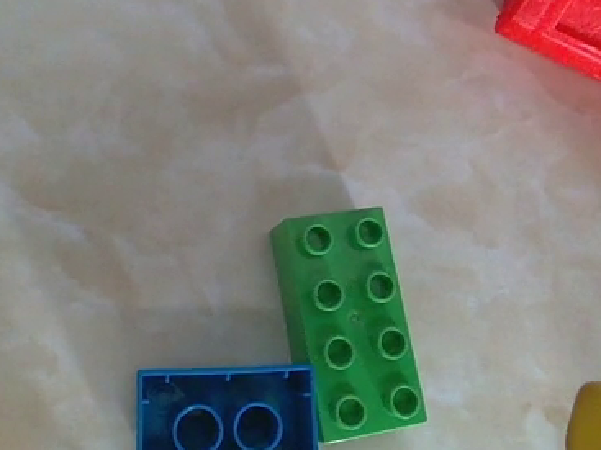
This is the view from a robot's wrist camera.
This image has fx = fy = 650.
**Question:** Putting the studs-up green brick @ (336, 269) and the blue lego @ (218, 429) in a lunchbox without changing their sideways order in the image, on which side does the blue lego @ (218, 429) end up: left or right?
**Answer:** Left

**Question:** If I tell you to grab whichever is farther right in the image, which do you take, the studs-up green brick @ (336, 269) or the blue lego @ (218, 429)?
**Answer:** The studs-up green brick

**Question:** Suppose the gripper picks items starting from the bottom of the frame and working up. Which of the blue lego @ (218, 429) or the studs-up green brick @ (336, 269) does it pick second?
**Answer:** The studs-up green brick

